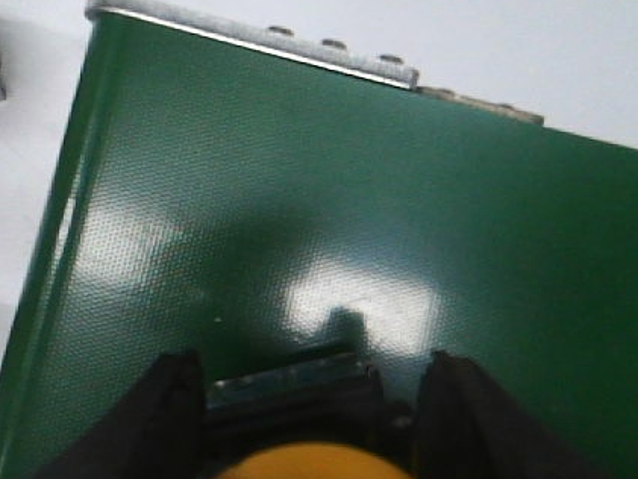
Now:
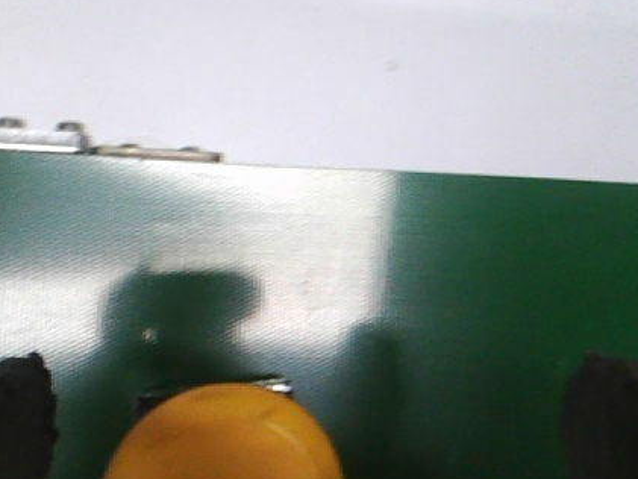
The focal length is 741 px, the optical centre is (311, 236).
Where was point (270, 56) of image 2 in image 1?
[548, 25]
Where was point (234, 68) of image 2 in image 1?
[509, 31]
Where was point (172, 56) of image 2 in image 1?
[449, 7]
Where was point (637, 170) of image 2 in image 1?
out of view
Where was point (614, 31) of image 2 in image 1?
out of view
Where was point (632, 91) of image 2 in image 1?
out of view
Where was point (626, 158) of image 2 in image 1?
out of view
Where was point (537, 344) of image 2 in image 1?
out of view
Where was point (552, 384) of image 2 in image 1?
out of view
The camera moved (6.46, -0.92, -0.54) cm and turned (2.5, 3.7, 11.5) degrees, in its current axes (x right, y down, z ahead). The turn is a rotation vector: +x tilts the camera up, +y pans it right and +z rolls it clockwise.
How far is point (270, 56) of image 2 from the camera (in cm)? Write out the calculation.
In image 1: (548, 25)
Lens distortion: small
With the camera's turn undone = (548, 25) rotated by (-2.5, -3.7, -11.5) degrees = (452, 26)
Shift in x = 452 - 270 = 182 px
Pixels from centre = 452 - 311 = 141 px
Depth = (focal length * move right - pixels from centre * move ahead) / shift = (741 * 6.46 - 141 * (-0.54)) / 182 = (4786.86 - (-76.14)) / 182 = 4863 / 182 = 26.7 cm
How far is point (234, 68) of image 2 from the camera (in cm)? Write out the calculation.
In image 1: (509, 31)
Lens distortion: small
With the camera's turn undone = (509, 31) rotated by (-2.5, -3.7, -11.5) degrees = (417, 38)
Shift in x = 417 - 234 = 183 px
Pixels from centre = 417 - 311 = 106 px
Depth = (focal length * move right - pixels from centre * move ahead) / shift = (741 * 6.46 - 106 * (-0.54)) / 183 = (4786.86 - (-57.24)) / 183 = 4844.1 / 183 = 26.5 cm
